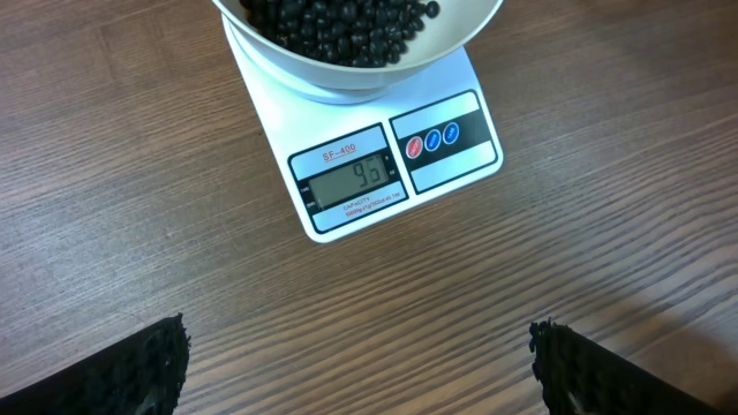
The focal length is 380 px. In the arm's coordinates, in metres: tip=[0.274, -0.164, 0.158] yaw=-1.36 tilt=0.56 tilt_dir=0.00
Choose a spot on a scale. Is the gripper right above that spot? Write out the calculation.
Scale: pixel (392, 167)
Spot straight below the gripper: (336, 278)
Offset right in the picture ≈ 0.036 m
Offset up in the picture ≈ 0.076 m
Picture right, in the arm's axes = (cos(yaw), sin(yaw)) = (cos(-1.36), sin(-1.36)) = (0.209, -0.978)
Picture up, in the arm's axes = (-sin(yaw), cos(yaw)) = (0.978, 0.209)
Move = offset right × picture right + offset up × picture up = 0.036 × (0.209, -0.978) + 0.076 × (0.978, 0.209) = (0.082, -0.019) m
Target = tip + move = (0.274, -0.164) + (0.082, -0.019) = (0.356, -0.183) m
Distance to move = √(0.082² + (-0.019)²) = 0.084 m
Lined up (within 0.02 m)? 0.084 ≥ 0.02, so no
